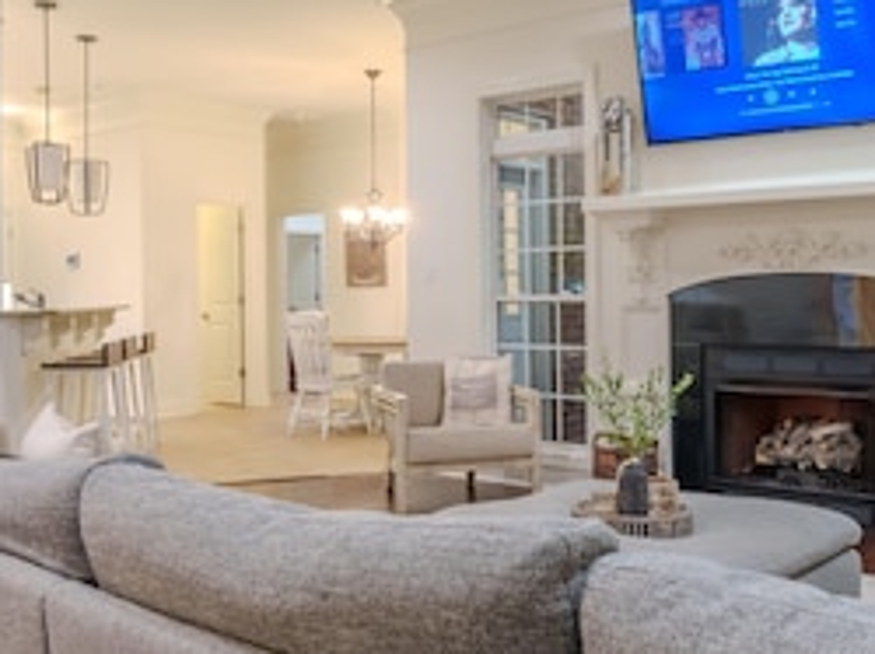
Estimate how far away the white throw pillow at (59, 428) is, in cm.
257.0
